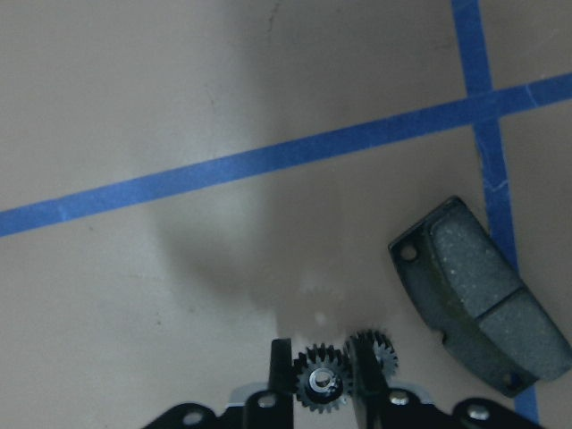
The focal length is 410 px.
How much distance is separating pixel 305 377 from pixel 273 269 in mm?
44

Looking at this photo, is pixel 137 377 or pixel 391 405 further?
pixel 137 377

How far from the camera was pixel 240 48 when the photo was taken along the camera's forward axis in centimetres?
15.4

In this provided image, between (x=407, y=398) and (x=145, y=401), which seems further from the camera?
(x=145, y=401)

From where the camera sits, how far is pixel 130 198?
0.165m

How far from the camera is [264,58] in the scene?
155 mm

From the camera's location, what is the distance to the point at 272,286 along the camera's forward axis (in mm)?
172

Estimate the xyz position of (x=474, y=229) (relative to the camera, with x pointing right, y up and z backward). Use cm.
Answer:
(7.1, -0.5, -16.0)

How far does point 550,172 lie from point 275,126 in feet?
0.361

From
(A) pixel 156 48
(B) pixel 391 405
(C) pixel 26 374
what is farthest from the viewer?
(C) pixel 26 374

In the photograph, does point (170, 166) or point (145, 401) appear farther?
point (145, 401)

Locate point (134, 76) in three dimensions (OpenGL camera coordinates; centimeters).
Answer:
(-5.8, 5.2, -15.6)

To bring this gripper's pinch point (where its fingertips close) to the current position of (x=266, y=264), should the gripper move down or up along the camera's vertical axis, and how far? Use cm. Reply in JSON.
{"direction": "up", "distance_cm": 3.8}

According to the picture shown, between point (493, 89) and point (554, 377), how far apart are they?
0.121 m

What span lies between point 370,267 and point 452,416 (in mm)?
70

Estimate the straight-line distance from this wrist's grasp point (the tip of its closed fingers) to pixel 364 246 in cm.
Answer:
5.0

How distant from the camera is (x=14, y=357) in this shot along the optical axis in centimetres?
17.8

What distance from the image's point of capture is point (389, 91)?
0.517ft

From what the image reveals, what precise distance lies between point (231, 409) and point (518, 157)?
14.0 cm

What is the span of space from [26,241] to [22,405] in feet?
0.249

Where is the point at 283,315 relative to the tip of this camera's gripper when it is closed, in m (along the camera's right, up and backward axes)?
(-0.014, 0.015, -0.015)

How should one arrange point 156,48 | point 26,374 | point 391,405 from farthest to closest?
point 26,374 → point 156,48 → point 391,405

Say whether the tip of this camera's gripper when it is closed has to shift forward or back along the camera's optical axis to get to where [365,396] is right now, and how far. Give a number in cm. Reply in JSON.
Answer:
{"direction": "back", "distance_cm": 3.8}

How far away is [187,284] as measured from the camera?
0.564 feet

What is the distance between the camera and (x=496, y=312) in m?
0.166

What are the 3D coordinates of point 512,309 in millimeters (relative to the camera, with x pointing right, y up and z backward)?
(90, -37, -166)

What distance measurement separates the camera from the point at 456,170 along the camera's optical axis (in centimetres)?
16.4
